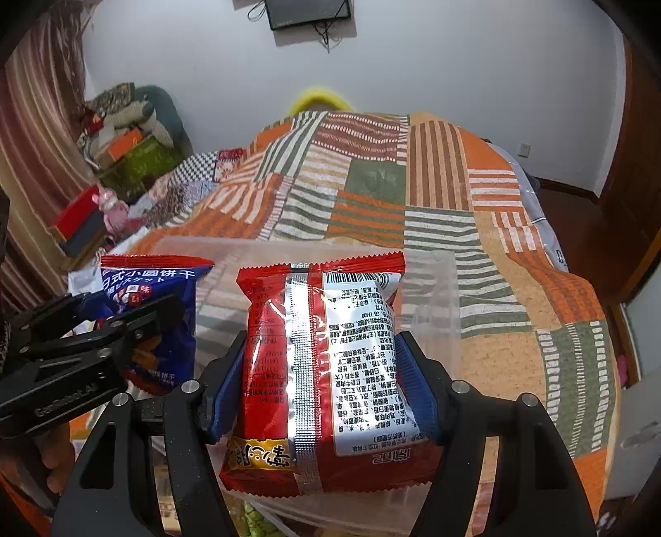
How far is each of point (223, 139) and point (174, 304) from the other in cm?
161.2

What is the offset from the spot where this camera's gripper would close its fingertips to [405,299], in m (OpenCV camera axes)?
(0.072, -0.014, 0.092)

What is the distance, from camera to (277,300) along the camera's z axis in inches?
4.16

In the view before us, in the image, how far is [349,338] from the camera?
92 millimetres

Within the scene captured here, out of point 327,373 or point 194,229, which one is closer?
point 327,373

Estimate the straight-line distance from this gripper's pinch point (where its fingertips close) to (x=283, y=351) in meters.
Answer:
0.041

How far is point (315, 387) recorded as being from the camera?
0.270 ft

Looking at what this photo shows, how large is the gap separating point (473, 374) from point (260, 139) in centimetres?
68.0

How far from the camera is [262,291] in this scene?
10.9 cm

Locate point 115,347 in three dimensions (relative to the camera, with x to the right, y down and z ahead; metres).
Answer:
(-0.089, 0.031, 0.080)

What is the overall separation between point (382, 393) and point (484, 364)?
132mm

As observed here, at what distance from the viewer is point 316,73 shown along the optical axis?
1.024m

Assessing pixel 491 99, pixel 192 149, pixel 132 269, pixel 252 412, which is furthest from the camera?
pixel 192 149

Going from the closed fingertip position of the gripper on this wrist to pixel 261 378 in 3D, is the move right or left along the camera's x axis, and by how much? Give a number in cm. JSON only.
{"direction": "left", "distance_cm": 2.4}

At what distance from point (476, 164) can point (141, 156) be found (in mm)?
1582

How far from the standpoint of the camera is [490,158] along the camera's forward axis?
1.300 feet

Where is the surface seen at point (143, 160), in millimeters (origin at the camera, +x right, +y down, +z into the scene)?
(-1044, -664, 1097)

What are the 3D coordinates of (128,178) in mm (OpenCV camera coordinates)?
(-1132, -557, 1083)

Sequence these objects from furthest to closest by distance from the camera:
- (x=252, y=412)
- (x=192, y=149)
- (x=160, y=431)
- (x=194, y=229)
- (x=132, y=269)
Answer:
1. (x=192, y=149)
2. (x=194, y=229)
3. (x=132, y=269)
4. (x=252, y=412)
5. (x=160, y=431)

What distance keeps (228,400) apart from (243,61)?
1.546 m

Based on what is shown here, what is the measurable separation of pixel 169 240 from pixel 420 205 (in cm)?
38.1

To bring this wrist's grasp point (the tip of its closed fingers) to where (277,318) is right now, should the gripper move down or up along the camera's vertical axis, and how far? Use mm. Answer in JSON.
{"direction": "up", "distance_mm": 19}

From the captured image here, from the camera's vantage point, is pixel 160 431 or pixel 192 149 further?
pixel 192 149

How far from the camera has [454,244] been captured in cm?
34.1

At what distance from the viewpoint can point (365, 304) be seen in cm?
9.9

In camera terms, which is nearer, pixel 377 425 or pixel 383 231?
pixel 377 425

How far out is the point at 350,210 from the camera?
40.7cm
